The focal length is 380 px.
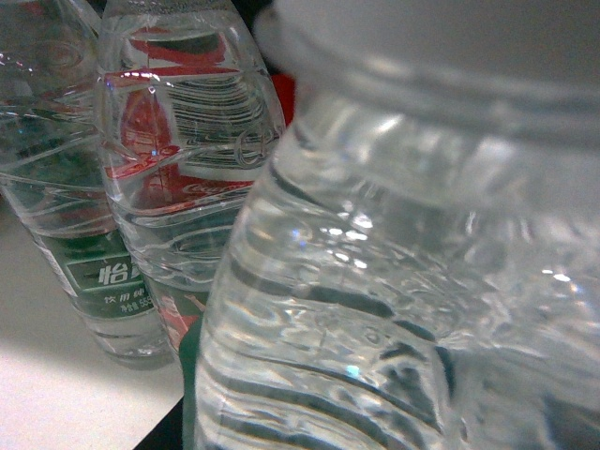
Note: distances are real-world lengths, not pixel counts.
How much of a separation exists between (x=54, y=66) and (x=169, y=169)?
0.194 feet

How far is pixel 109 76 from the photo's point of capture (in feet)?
0.350

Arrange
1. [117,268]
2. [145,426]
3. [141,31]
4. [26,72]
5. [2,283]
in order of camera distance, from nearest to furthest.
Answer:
[141,31] < [26,72] < [117,268] < [145,426] < [2,283]

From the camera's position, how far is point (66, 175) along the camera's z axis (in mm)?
139

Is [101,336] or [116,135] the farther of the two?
[101,336]

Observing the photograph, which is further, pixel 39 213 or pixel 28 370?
pixel 28 370

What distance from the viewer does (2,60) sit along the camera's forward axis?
12.3cm

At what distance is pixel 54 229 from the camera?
0.497 feet

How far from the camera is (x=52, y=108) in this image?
128mm

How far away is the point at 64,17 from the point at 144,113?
0.169 ft

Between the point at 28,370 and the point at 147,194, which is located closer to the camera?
the point at 147,194

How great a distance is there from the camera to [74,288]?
17.4 cm

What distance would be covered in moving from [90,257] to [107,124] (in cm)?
7.4

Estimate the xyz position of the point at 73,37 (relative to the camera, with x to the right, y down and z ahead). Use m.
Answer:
(-0.077, -0.066, 0.123)

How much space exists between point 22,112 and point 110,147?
0.152ft

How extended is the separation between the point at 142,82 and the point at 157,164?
0.023 metres

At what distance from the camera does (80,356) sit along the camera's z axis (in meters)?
0.238

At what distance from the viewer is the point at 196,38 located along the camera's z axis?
101 mm

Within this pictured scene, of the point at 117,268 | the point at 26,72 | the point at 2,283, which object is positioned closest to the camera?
the point at 26,72

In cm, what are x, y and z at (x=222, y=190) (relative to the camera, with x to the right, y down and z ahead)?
(-2.6, -1.4, 11.5)

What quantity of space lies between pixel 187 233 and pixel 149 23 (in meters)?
0.060

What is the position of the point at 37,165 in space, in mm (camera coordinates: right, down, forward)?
(-100, -26, 137)

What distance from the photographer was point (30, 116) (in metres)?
0.129
